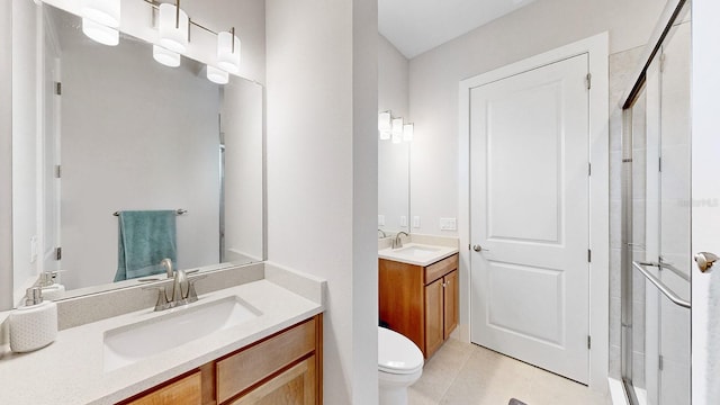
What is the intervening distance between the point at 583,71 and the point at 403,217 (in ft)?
5.75

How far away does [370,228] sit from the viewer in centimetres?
112

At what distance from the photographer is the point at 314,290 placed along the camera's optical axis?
1.16 metres

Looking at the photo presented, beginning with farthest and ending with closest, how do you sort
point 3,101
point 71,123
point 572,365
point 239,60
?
point 572,365, point 239,60, point 71,123, point 3,101

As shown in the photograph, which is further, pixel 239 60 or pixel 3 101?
pixel 239 60

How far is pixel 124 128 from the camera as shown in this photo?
3.58ft

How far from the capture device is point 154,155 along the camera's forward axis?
1.18 meters

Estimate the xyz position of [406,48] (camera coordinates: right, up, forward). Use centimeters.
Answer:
(47, 153, 257)

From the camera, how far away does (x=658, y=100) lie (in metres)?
1.26

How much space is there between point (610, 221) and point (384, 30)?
230cm

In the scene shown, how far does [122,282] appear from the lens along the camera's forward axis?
1.09 metres

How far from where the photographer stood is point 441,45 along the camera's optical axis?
247 centimetres

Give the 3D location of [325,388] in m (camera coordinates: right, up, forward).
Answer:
(-0.15, -0.83, 1.15)

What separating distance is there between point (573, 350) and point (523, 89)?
1.97 metres

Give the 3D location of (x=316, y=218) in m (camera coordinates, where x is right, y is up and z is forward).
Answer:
(-0.20, -0.08, 1.19)

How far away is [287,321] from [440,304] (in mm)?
1495

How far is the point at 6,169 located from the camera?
0.83 metres

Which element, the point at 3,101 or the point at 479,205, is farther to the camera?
the point at 479,205

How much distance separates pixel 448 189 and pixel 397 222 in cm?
58

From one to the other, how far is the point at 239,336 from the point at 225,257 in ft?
2.09

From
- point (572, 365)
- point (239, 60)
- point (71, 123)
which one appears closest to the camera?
point (71, 123)

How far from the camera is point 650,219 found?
1373 mm

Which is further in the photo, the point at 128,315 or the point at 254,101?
the point at 254,101
